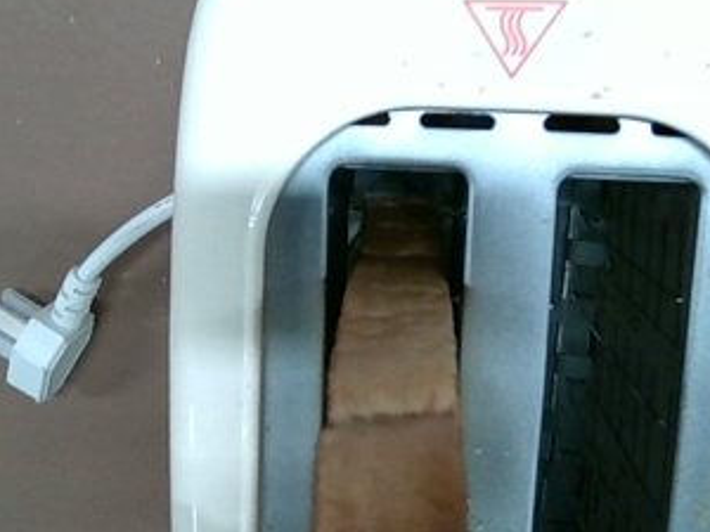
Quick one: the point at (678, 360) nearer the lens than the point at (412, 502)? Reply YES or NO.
NO

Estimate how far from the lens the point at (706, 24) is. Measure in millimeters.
153

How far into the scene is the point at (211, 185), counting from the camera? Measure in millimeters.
166

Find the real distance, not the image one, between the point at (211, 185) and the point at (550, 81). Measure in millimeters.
62

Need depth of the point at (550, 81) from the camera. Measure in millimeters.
156

